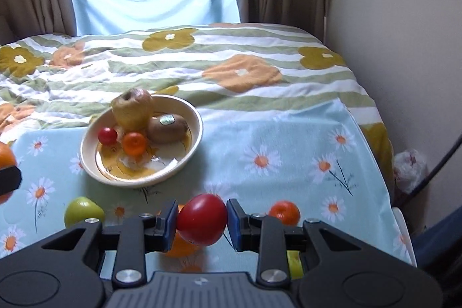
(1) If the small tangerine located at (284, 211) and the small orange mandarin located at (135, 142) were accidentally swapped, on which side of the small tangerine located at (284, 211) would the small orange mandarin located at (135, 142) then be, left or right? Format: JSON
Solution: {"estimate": "right"}
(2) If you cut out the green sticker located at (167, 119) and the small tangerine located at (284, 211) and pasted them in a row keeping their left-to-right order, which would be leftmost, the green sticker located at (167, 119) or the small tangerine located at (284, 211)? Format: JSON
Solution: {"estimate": "the green sticker"}
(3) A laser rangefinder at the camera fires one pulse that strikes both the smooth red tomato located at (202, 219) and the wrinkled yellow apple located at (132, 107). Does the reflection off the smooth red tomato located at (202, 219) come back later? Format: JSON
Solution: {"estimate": "no"}
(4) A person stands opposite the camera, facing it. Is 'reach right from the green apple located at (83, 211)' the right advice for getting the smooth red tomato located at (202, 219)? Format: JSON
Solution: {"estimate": "no"}
